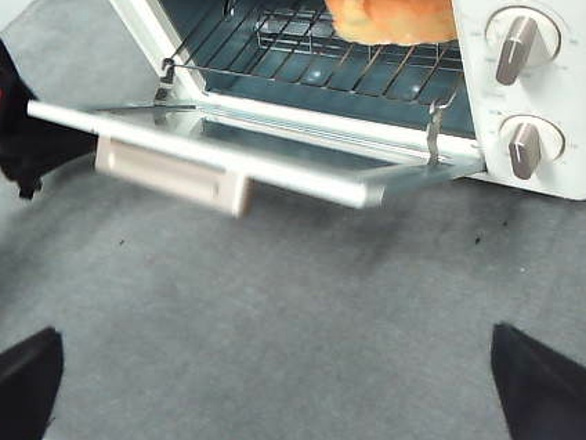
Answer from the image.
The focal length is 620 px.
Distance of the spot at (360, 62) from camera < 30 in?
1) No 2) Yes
2) Yes
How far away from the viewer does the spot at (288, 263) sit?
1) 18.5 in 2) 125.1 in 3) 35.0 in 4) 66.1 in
1) 18.5 in
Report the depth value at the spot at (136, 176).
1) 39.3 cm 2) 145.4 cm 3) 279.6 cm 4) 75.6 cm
1) 39.3 cm
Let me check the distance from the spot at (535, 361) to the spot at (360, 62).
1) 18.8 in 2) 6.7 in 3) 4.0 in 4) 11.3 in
1) 18.8 in
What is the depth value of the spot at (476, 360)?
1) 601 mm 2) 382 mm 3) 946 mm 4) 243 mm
2) 382 mm
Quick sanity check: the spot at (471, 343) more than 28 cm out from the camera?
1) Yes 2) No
1) Yes
